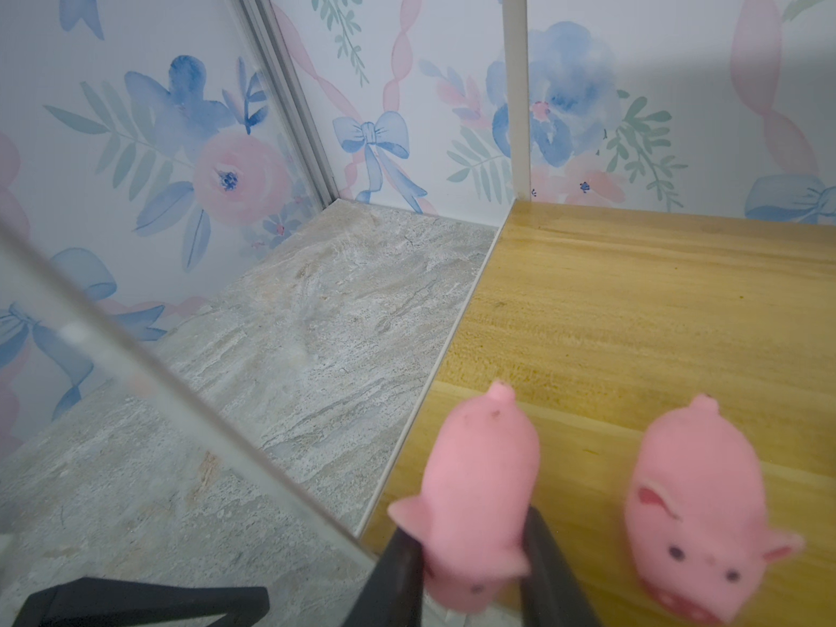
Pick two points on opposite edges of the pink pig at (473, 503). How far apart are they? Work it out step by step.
Real span ≈ 3.3 cm
Endpoints: (413, 537), (538, 468)
Span in pixels = √((538 - 413)² + (537 - 468)²) = 143 px
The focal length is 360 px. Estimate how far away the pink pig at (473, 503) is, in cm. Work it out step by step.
Depth = focal length · real span / span in pixels = 360 · 3.3 / 143 = 8.3 cm
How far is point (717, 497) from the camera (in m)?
0.085
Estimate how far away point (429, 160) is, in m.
0.532
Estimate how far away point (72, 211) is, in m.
0.384
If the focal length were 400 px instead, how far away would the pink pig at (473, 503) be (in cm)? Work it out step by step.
Depth = focal length · real span / span in pixels = 400 · 3.3 / 143 = 9.2 cm
